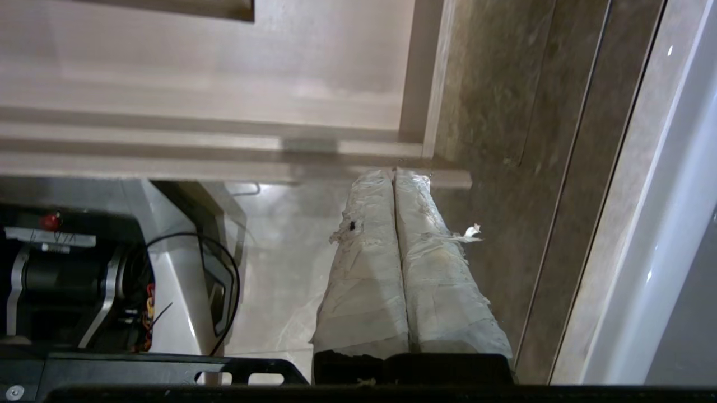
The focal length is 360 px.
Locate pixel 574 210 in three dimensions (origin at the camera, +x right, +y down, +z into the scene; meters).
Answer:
(0.234, 0.013, 0.390)

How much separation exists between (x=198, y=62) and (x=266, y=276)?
22.50 inches

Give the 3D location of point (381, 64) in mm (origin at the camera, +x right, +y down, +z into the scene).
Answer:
(33, -218, 578)

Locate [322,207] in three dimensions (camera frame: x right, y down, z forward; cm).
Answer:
(-9.4, 2.1, 90.2)

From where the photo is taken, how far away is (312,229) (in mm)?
916

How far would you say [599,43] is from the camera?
36.3 cm

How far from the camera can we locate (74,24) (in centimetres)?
47.4

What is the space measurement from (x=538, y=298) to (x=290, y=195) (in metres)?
0.598

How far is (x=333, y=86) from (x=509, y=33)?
0.268 metres

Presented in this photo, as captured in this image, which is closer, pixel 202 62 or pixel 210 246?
pixel 202 62

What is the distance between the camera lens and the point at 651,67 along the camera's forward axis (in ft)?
1.055

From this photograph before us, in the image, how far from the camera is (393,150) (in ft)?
1.660

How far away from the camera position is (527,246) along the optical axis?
0.465 m

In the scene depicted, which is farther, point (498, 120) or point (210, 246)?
point (210, 246)

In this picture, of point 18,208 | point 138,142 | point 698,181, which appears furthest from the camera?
point 18,208

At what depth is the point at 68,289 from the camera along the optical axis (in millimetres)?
652

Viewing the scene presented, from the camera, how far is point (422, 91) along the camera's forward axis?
51.9 centimetres

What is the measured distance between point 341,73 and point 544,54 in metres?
0.289

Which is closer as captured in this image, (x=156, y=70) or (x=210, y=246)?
(x=156, y=70)

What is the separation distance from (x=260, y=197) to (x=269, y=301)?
11.52 inches

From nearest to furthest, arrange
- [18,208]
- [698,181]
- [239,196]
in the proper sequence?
[698,181] < [18,208] < [239,196]

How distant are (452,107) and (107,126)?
1.782 feet

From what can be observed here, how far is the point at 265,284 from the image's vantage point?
0.937 m
